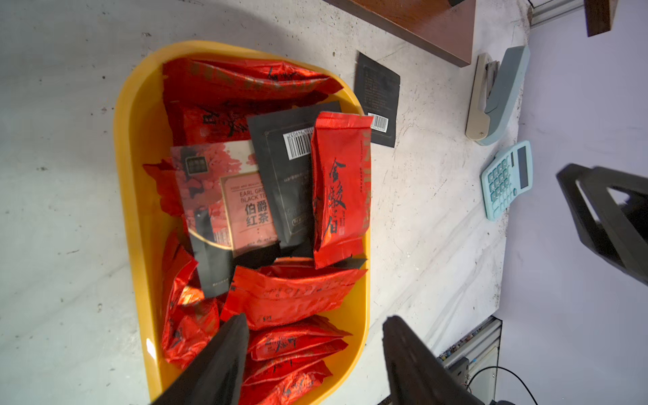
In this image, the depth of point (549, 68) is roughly 21.2 inches.
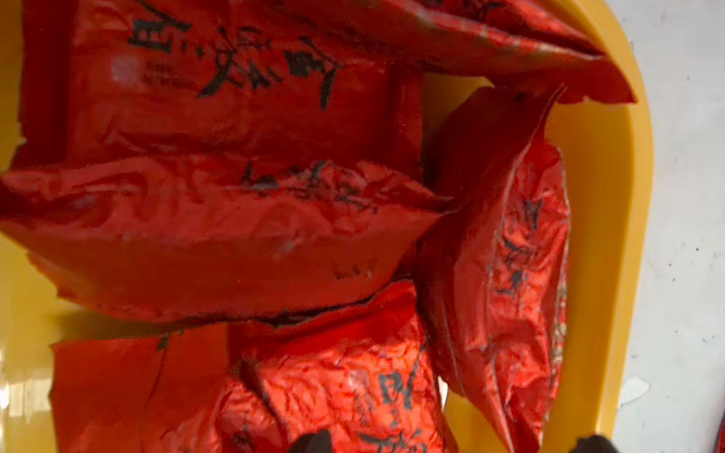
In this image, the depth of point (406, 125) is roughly 5.6 inches.
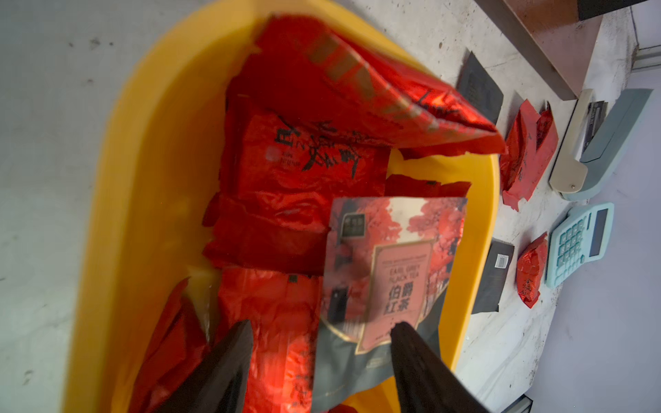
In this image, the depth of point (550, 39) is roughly 9.1 inches.
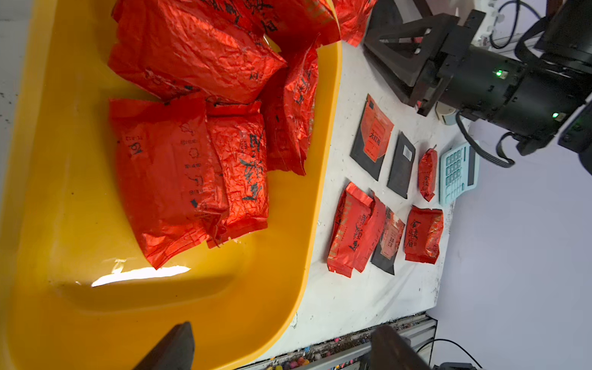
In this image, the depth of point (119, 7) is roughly 5.1 inches.
